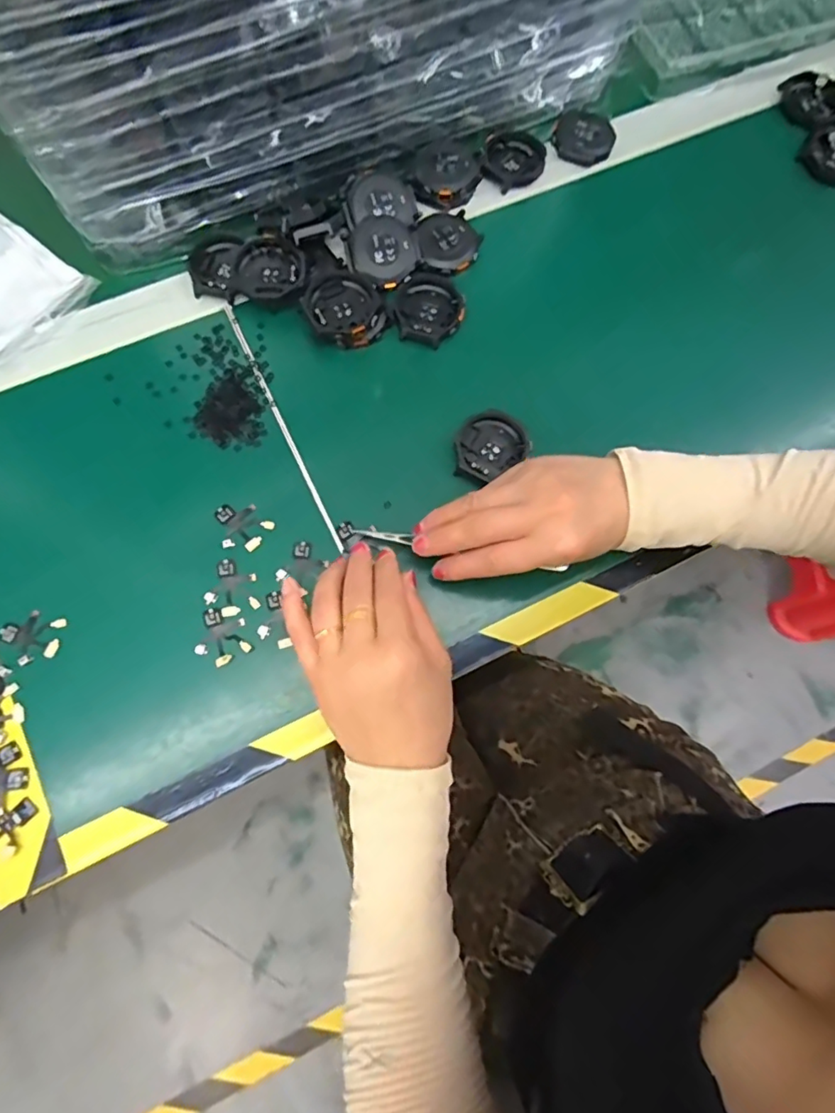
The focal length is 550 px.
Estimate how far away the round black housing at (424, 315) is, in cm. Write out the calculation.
Edge pixels: (428, 270), (428, 347)
Real size ≈ 5.5 cm
Apparent size = 347 - 270 = 77 px
Distance = focal length × real size / apparent size = 550 × 5.5 / 77 = 39.3 cm
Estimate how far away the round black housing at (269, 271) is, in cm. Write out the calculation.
Edge pixels: (234, 271), (306, 271)
Real size ≈ 5.0 cm
Apparent size = 306 - 234 = 72 px
Distance = focal length × real size / apparent size = 550 × 5.0 / 72 = 38.2 cm
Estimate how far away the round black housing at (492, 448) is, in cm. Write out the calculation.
Edge pixels: (453, 448), (530, 448)
Real size ≈ 5.2 cm
Apparent size = 530 - 453 = 77 px
Distance = focal length × real size / apparent size = 550 × 5.2 / 77 = 37.1 cm
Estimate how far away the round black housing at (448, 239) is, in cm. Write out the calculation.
Edge pixels: (415, 242), (481, 242)
Real size ≈ 4.9 cm
Apparent size = 481 - 415 = 66 px
Distance = focal length × real size / apparent size = 550 × 4.9 / 66 = 40.8 cm
